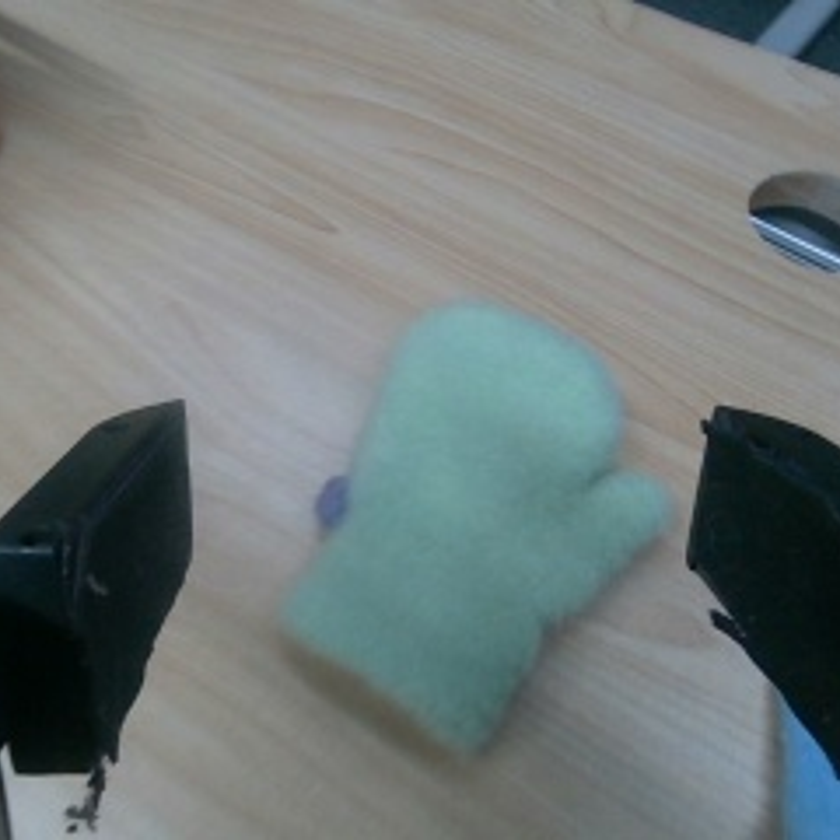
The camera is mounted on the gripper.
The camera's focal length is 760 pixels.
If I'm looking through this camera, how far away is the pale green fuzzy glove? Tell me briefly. The depth is 7.6 inches.
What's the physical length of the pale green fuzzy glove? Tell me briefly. Maybe 4.2 inches.
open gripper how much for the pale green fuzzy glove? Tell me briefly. Just about 2.8 inches.
